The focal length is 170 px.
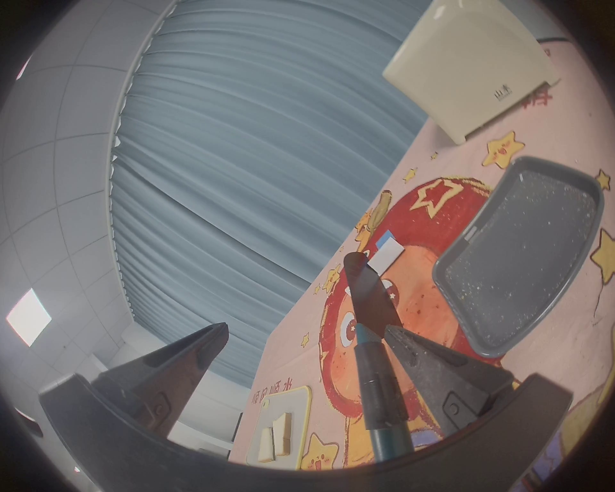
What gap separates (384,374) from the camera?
0.091m

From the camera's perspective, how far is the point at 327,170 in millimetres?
854

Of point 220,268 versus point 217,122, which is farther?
point 220,268

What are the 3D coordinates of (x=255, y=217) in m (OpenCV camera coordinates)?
(-0.325, -0.186, 1.020)

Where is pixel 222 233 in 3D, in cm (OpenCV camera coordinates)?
(-58.8, -9.3, 108.2)

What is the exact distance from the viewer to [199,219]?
1.053 m

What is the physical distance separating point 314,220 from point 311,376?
0.848 metres

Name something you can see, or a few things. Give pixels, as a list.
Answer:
- grey plate (523, 257)
- toaster (470, 64)

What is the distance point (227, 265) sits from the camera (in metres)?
1.204

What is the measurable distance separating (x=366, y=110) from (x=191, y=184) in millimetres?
1173

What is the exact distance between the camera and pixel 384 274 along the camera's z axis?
23.7 cm

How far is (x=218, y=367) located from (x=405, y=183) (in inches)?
132.97

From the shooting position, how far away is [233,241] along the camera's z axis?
1.099 m

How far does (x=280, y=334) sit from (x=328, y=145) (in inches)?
35.94

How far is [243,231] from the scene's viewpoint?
3.488 feet

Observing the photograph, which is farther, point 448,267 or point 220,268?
point 220,268

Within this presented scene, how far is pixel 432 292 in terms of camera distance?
14.4 cm

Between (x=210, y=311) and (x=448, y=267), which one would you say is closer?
(x=448, y=267)
